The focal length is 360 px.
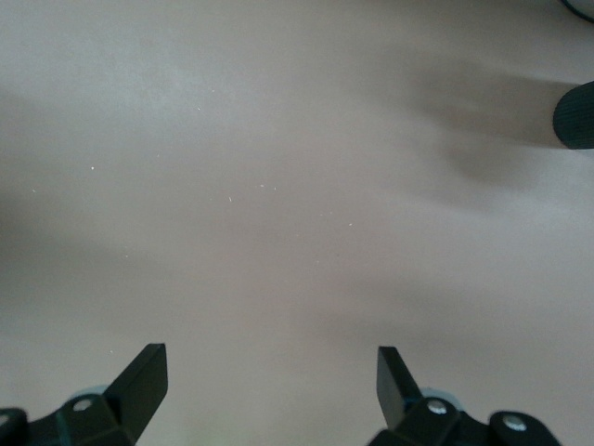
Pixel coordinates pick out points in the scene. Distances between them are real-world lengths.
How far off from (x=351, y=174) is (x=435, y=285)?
0.751ft

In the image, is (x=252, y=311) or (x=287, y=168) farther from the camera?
(x=252, y=311)

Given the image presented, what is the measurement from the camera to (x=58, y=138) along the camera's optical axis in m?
0.547

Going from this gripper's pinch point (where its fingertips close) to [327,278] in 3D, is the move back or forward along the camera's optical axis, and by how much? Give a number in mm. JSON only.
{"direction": "forward", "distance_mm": 418}

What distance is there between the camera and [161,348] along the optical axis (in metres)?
0.150

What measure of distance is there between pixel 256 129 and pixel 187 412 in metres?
0.496

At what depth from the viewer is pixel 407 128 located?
1.782ft

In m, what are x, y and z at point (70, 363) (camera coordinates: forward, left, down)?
(0.609, 0.392, 0.238)

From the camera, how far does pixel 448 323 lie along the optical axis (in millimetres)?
594

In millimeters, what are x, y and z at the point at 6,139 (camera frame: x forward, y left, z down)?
(547, 450, -130)

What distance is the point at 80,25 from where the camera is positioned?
520mm

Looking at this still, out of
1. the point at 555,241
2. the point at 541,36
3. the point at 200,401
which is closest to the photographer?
the point at 541,36

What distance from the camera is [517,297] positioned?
587 mm

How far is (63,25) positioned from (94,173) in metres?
0.215

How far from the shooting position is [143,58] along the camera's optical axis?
0.527 meters

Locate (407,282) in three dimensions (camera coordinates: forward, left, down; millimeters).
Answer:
(583, -176, 93)

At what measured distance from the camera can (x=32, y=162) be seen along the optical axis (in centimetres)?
55.3

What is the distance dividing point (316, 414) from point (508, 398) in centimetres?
33.4

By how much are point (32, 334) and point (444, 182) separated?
0.721 m

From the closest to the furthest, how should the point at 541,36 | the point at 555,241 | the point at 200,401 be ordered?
the point at 541,36
the point at 555,241
the point at 200,401

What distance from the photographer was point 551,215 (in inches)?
22.21

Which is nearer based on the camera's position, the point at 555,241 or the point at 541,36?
the point at 541,36

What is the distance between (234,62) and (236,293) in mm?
356

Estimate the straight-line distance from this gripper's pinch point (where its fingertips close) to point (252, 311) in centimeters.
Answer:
44.1

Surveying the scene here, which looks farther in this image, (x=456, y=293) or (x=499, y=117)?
(x=456, y=293)

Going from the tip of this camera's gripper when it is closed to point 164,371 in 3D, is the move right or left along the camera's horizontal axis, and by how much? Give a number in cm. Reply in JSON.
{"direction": "left", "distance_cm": 4.7}

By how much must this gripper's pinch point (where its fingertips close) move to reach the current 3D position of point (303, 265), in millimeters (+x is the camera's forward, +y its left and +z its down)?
(415, -18, 6)
